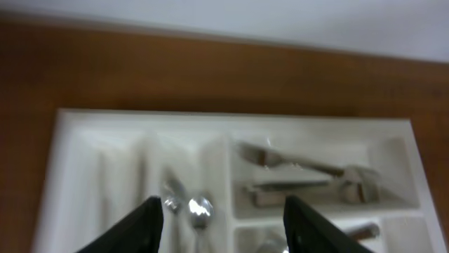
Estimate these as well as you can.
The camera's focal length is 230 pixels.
The lateral move that lines the hand up with the shiny metal utensil at (173, 190) is 2.4 inches to the left.
Relative to the gripper, the spoon at (200, 206) is on the left.
